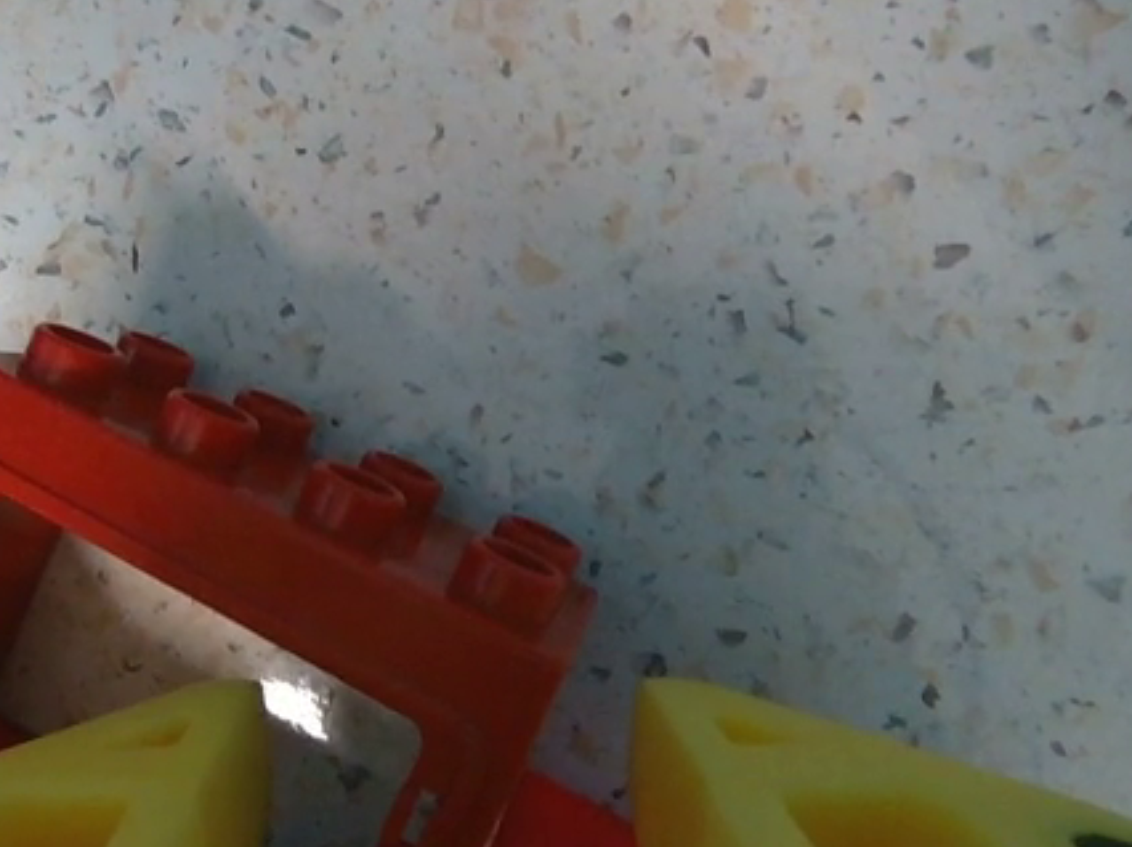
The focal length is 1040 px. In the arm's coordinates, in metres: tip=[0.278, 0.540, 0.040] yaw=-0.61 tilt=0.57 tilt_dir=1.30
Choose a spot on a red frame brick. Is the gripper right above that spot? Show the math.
Red frame brick: at (243, 492)
Where the gripper would land: (447, 728)
Error right in the picture: about -0.017 m
Error up in the picture: about 0.021 m
Picture right, in the arm's axes = (cos(yaw), sin(yaw)) = (cos(-0.61), sin(-0.61)) = (0.820, -0.573)
Picture up, in the arm's axes = (-sin(yaw), cos(yaw)) = (0.573, 0.820)
Move = error right * picture right + error up * picture up = -0.017 * (0.820, -0.573) + 0.021 * (0.573, 0.820) = (-0.002, 0.027) m
Goal = tip + move = (0.278, 0.540) + (-0.002, 0.027) = (0.276, 0.567) m
Length of the move = sqrt((-0.002)^2 + 0.027^2) = 0.027 m
Lined up (within 0.02 m)? 0.027 >= 0.02, so no
